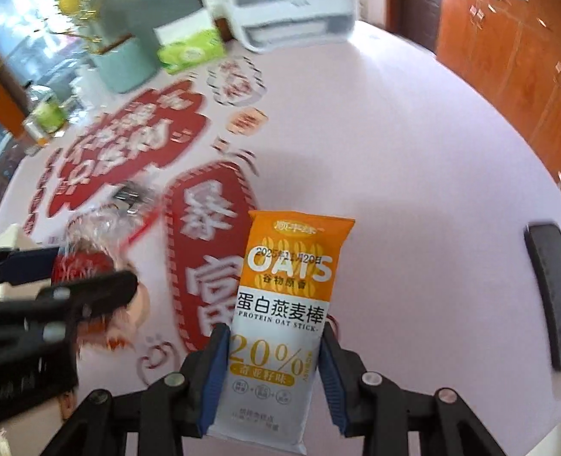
is the camera less than 20 cm away from the orange-and-white oat stick packet -> Yes.
